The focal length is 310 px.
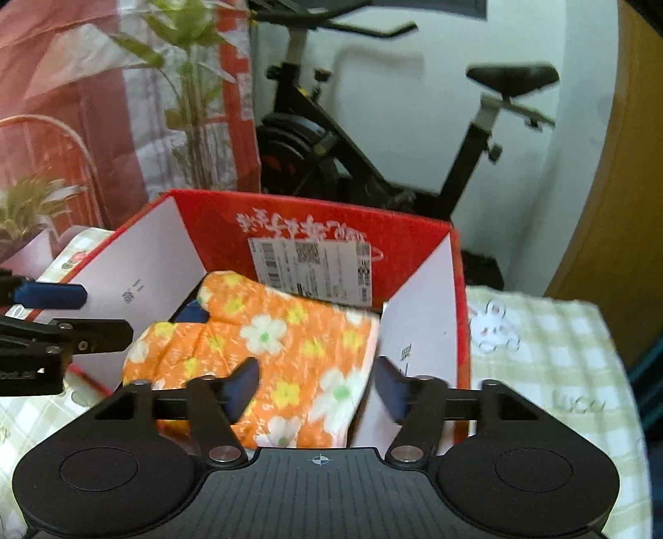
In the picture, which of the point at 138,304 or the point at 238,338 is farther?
the point at 138,304

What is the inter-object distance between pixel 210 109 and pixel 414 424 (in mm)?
861

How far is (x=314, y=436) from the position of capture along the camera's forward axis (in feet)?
0.594

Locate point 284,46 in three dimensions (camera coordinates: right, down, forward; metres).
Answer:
(-0.150, -0.775, 0.859)

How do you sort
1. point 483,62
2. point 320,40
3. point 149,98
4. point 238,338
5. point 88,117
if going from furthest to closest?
point 320,40
point 483,62
point 149,98
point 88,117
point 238,338

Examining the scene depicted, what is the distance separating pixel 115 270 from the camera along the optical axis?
24.7 centimetres

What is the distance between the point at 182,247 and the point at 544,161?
110.7cm

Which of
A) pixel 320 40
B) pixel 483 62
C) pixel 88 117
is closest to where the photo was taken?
pixel 88 117

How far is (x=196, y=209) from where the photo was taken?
0.324 meters

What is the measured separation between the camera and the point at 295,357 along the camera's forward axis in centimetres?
23.7

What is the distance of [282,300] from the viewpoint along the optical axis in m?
0.273

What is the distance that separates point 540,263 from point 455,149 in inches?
19.95

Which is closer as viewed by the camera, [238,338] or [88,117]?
[238,338]

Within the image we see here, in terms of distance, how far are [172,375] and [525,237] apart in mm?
1134

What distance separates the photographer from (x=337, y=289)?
0.332 m

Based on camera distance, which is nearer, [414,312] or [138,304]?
[414,312]

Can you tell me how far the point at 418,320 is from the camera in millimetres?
233

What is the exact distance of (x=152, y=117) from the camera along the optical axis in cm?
56.8

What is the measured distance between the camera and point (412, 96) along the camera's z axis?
0.961 metres

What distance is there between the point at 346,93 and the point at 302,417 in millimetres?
1171

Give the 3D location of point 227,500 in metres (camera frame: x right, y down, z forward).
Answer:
(-0.018, 0.039, 0.040)

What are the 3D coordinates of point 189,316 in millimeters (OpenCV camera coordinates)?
(-139, 45, 280)

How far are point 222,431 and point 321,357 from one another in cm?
17.9
